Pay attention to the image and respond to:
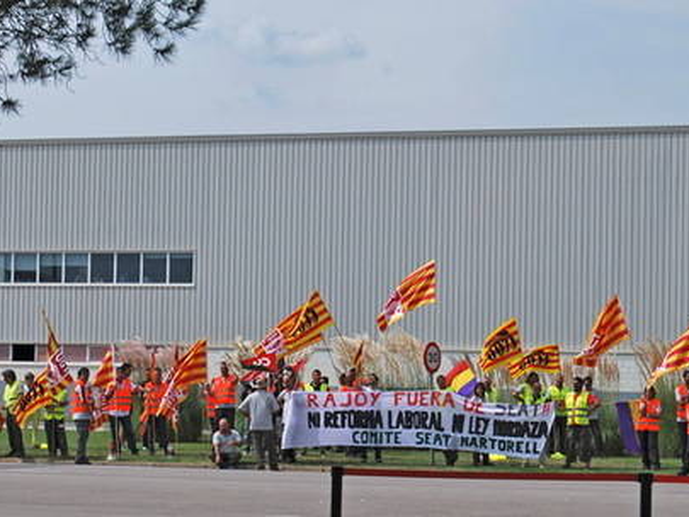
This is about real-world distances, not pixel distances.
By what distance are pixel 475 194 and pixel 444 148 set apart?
5.52 feet

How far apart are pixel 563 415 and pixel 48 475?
375 inches

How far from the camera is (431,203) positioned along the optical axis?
50861 millimetres

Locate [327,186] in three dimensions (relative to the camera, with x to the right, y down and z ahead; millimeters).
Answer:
(-520, -2210, 51722)

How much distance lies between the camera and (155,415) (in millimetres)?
30955

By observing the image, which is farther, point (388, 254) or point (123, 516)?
point (388, 254)

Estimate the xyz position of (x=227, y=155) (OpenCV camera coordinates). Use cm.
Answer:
(-366, -321, 5261)

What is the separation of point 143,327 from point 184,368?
22.6 metres

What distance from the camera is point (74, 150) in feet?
176

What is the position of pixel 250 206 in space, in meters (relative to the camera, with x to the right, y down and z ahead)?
(-2.90, -1.61, 52.44)

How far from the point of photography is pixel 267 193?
5227 centimetres

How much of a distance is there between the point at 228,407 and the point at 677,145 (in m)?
23.9

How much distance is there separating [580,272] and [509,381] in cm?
1536

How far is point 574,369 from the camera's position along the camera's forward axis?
38609mm

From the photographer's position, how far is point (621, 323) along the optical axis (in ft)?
98.0

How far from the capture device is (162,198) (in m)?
52.8

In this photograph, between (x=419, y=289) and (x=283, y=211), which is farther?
(x=283, y=211)

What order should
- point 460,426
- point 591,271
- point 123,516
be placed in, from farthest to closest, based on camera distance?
point 591,271, point 460,426, point 123,516

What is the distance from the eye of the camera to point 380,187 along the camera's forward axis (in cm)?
5117

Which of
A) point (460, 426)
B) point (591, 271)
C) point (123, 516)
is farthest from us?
point (591, 271)

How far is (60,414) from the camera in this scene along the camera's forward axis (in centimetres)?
2884

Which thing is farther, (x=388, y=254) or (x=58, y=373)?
(x=388, y=254)

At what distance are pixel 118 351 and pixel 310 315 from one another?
14352 mm
